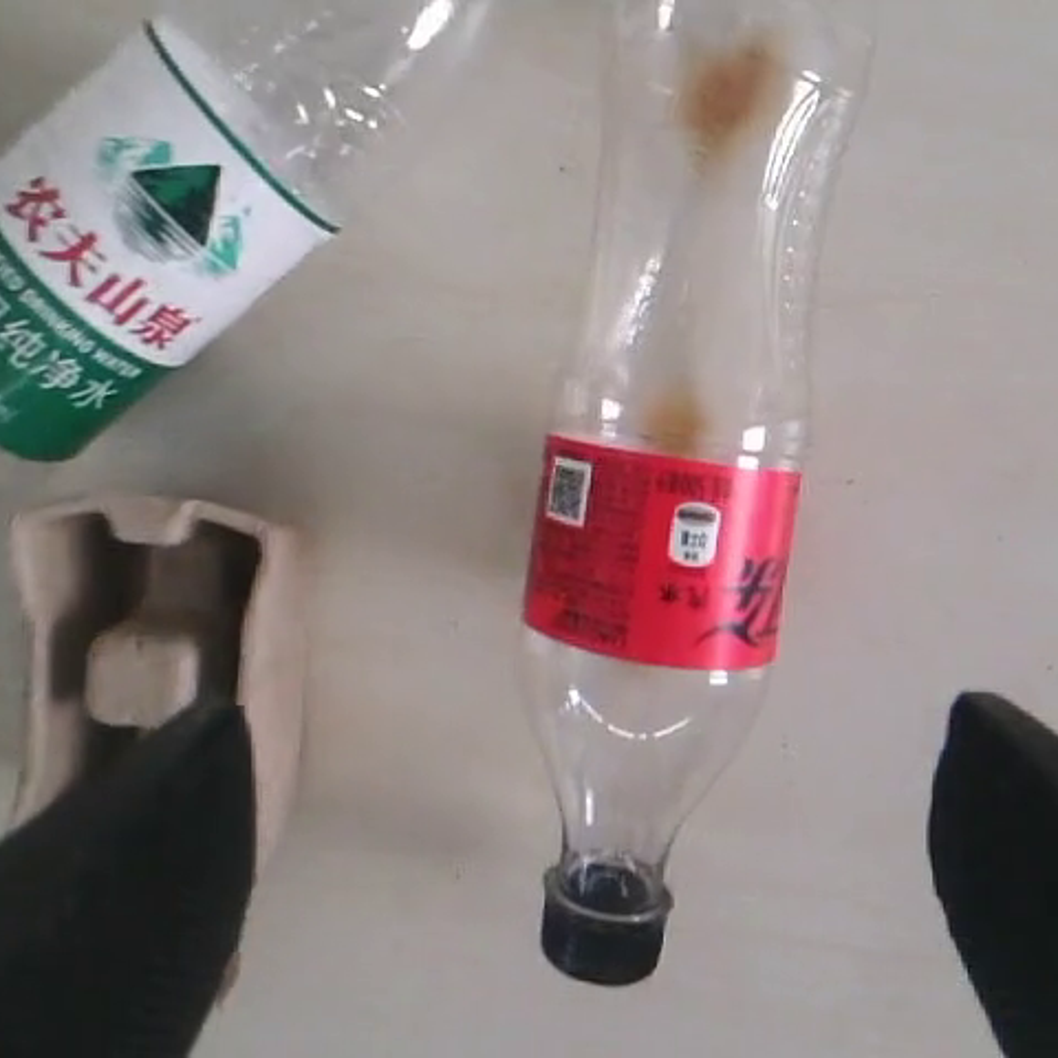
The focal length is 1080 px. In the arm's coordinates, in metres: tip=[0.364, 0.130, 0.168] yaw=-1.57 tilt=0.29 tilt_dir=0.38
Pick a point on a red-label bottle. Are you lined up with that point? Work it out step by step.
Red-label bottle: at (660, 574)
Where the gripper would land: (645, 589)
Error right in the image ≈ 0.003 m
Error up in the image ≈ 0.003 m
Image right, in the arm's axes = (cos(yaw), sin(yaw)) = (cos(-1.57), sin(-1.57)) = (0.001, -1.000)
Image up, in the arm's axes = (-sin(yaw), cos(yaw)) = (1.000, 0.001)
Move = error right * image right + error up * image up = 0.003 * (0.001, -1.000) + 0.003 * (1.000, 0.001) = (0.003, -0.003) m
Target = tip + move = (0.364, 0.130) + (0.003, -0.003) = (0.367, 0.127) m
Length of the move = sqrt(0.003^2 + (-0.003)^2) = 0.004 m
Lined up (within 0.02 m)? 0.004 < 0.02, so yes
